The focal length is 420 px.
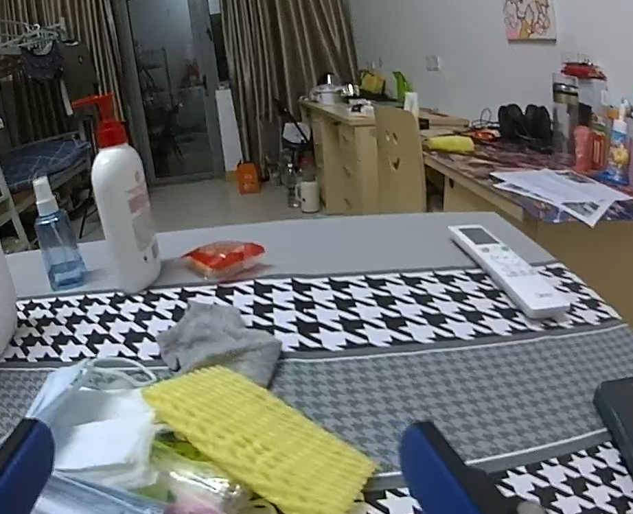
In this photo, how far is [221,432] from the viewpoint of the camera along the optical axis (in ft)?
0.588

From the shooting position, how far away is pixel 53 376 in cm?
21.1

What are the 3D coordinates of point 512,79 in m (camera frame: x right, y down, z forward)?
(0.788, -0.688, 1.409)

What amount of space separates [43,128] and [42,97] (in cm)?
31.6

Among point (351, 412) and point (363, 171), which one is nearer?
point (351, 412)

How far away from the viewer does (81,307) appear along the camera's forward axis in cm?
37.2

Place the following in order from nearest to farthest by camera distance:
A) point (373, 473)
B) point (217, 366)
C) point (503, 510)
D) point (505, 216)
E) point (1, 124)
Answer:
point (503, 510) < point (373, 473) < point (217, 366) < point (505, 216) < point (1, 124)

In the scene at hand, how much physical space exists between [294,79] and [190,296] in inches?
142.49

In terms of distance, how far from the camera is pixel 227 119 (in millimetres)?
3745

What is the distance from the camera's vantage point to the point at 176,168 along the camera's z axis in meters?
3.944

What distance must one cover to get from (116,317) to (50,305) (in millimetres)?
98

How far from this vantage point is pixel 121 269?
0.380 meters

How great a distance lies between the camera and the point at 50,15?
2.906m

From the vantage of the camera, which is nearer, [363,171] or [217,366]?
[217,366]

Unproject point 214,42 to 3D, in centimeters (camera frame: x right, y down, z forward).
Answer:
(-84.8, -204.3, 351.4)

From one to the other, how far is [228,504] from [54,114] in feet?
13.757

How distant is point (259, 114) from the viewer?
143.88 inches

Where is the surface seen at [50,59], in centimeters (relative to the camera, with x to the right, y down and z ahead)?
(-179.2, -150.1, 233.9)

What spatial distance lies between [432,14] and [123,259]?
2199 millimetres

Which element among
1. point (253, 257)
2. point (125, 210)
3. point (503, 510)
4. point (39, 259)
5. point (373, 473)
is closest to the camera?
point (503, 510)

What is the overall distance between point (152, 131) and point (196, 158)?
50.8cm

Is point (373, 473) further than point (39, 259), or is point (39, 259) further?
point (39, 259)

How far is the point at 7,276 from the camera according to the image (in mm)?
312
